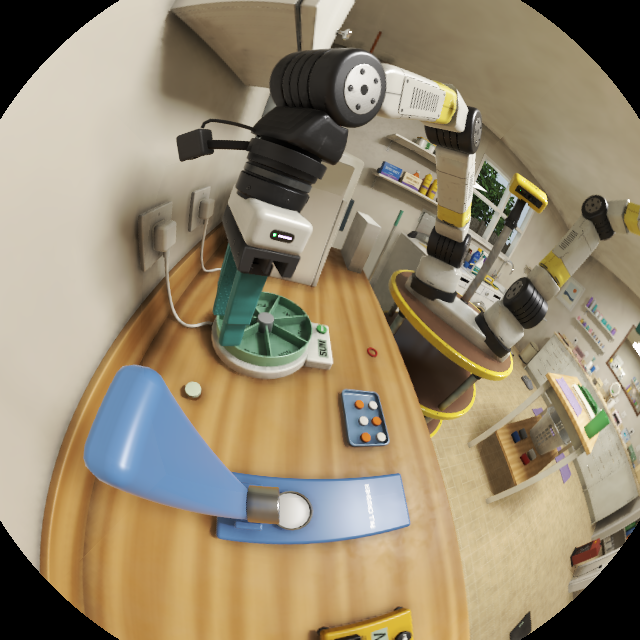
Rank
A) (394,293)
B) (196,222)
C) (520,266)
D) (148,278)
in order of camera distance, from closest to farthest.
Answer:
(148,278) → (196,222) → (394,293) → (520,266)

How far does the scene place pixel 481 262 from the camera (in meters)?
1.765

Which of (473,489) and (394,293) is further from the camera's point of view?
(473,489)

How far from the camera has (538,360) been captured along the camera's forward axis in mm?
2463

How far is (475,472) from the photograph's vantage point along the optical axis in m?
1.134

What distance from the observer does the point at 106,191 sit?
0.127m

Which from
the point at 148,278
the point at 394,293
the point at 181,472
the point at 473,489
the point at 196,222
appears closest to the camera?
the point at 181,472

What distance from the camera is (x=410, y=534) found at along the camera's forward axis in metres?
0.193

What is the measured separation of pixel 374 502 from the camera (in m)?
0.217

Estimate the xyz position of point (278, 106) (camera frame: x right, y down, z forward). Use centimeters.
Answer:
(-3.5, -17.9, 12.9)

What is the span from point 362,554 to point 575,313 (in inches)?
185.73

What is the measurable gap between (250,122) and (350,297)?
608 millimetres

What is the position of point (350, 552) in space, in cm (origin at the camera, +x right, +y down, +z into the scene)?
(3.6, 27.6, 16.7)

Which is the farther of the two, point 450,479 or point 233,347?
point 450,479

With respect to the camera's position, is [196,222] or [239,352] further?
[196,222]

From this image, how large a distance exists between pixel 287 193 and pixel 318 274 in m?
0.420

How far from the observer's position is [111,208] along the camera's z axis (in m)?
0.146

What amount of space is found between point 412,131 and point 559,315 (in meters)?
3.914

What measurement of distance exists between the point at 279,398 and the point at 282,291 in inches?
11.25

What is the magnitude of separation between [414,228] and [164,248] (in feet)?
7.485

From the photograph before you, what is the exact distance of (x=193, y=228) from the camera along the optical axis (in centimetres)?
38.6

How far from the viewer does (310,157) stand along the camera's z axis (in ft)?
0.462

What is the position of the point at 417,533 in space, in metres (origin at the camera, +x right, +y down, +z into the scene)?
(0.135, 0.295, 0.194)
